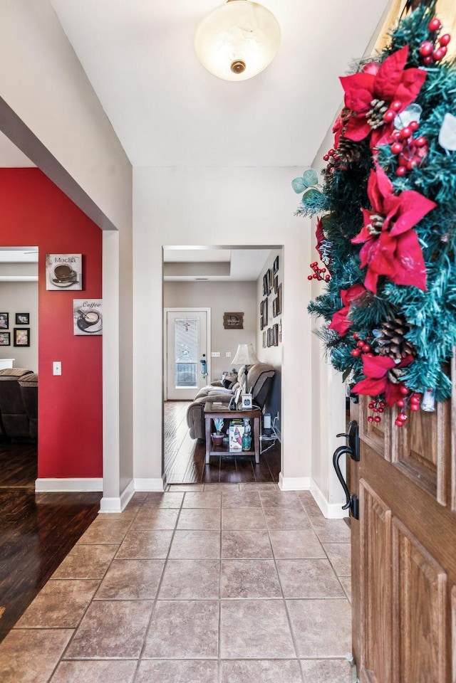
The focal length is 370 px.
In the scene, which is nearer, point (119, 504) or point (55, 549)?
point (55, 549)

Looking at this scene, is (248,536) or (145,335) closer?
(248,536)

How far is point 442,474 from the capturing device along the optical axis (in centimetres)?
70

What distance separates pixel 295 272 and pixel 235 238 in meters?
0.61

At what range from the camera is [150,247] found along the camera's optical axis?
10.7 ft

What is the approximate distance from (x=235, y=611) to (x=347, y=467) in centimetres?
152

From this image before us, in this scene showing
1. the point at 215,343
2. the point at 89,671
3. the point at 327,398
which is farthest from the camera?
the point at 215,343

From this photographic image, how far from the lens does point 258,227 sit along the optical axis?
10.6 feet

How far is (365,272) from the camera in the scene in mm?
843

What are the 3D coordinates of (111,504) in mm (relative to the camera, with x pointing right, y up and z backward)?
(-891, -1246, -2807)

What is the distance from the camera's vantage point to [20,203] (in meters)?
3.29

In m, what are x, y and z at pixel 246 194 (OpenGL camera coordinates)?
(0.16, 1.29, -3.22)

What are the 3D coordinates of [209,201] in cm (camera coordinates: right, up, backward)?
(-17, 123, -323)

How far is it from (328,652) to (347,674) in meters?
0.11

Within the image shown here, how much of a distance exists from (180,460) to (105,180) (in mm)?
2867

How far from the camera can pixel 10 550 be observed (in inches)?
91.3

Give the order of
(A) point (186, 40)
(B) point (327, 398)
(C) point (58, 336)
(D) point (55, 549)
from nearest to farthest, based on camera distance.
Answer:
(A) point (186, 40) → (D) point (55, 549) → (B) point (327, 398) → (C) point (58, 336)

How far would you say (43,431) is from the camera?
3.30 meters

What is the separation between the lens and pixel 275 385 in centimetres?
470

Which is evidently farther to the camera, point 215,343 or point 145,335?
point 215,343

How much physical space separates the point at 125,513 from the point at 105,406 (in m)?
0.83

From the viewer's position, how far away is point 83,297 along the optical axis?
333 centimetres

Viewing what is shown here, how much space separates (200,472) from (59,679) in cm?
227
